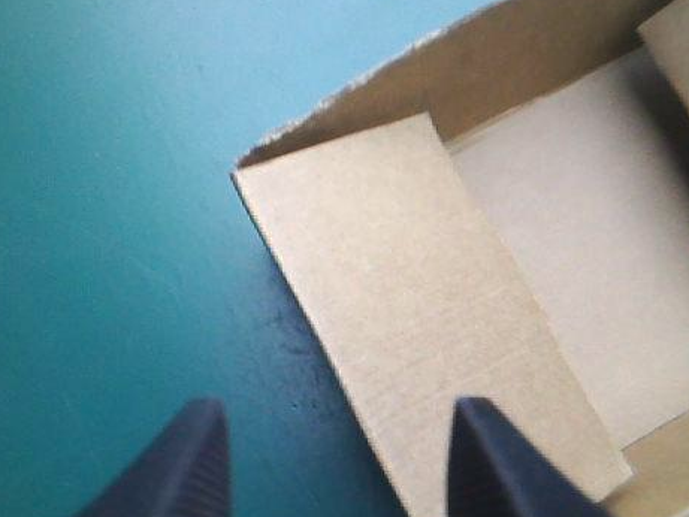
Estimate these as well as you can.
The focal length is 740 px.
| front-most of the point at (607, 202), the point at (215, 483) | The point at (215, 483). |
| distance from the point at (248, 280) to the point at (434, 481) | 17.8 cm. |
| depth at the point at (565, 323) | 37.2 cm. |
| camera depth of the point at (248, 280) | 39.1 cm. |
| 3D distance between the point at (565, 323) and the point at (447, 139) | 11.2 cm. |
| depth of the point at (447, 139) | 38.8 cm. |
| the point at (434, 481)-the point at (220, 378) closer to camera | The point at (434, 481). |
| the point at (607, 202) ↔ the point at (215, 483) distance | 32.6 cm. |
